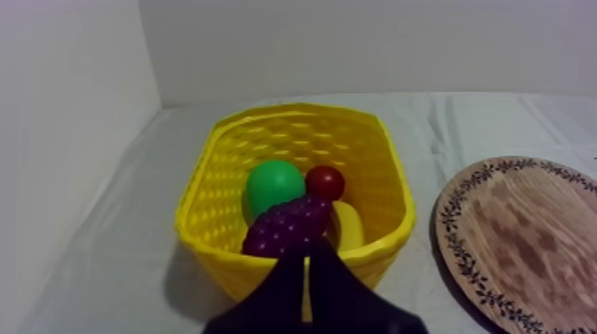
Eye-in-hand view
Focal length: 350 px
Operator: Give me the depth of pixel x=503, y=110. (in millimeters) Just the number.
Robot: 556
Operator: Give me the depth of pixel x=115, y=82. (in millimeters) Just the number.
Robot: 513
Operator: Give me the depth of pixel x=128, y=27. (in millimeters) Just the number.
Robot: 537
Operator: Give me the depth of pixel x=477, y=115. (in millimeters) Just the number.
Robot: 550
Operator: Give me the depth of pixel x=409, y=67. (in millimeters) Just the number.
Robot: 631
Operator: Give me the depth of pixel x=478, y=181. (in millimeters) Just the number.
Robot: 411
